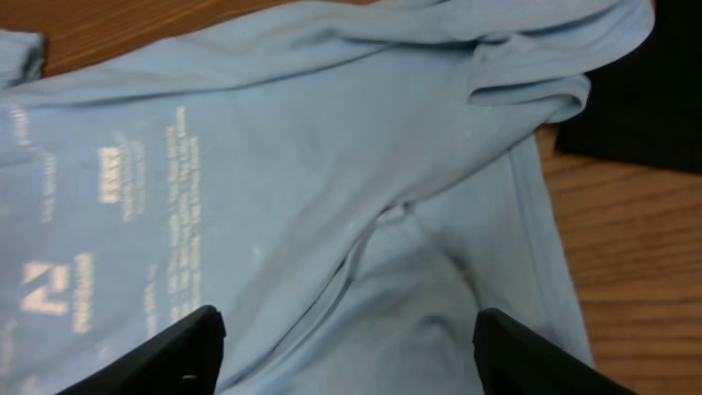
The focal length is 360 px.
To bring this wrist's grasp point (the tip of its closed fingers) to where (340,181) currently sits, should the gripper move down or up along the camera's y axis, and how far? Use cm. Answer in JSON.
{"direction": "up", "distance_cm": 4.4}

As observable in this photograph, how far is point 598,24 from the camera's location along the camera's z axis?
185mm

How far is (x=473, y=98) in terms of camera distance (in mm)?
199

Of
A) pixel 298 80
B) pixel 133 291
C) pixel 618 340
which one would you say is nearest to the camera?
pixel 618 340

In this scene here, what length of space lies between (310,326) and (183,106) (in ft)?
0.559

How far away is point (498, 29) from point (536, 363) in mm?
188

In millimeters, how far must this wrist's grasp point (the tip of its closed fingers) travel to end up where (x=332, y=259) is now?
118

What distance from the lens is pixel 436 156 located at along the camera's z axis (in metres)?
0.201

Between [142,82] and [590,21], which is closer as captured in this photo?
[590,21]

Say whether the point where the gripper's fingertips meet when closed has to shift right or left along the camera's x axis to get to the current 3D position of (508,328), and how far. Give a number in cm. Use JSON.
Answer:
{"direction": "right", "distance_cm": 3.6}

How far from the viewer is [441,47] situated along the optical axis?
0.205 m

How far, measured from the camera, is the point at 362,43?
0.216m

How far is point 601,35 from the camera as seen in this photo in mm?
185

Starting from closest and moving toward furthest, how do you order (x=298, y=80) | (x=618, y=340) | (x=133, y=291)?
1. (x=618, y=340)
2. (x=298, y=80)
3. (x=133, y=291)

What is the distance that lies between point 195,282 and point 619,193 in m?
0.251

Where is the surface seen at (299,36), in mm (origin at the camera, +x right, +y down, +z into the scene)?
(-30, -100, 223)

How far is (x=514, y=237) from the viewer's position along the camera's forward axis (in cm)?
18.9

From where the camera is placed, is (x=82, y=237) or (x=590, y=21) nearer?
(x=590, y=21)

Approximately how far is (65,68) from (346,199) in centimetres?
25.0

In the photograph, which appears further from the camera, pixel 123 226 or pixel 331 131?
pixel 123 226

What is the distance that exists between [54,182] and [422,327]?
11.36 inches

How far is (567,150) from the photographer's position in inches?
7.26

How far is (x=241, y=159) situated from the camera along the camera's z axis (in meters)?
0.232

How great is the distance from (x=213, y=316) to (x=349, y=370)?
14.0cm

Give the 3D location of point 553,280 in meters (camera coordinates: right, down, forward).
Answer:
(0.106, 0.044, 0.183)

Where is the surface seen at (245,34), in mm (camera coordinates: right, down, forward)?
(-68, -106, 233)

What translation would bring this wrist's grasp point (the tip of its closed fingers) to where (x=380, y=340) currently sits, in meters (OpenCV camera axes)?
(0.019, 0.048, 0.108)
